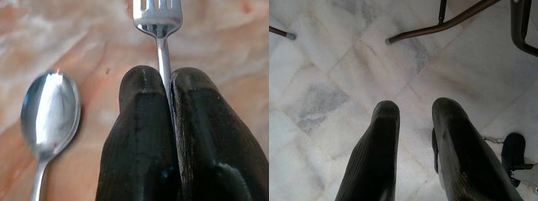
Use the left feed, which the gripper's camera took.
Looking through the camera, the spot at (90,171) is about 153 mm away.
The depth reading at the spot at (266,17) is 210 mm.
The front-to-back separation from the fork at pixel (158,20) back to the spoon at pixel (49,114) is 30 mm.
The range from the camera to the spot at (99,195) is 59 mm.
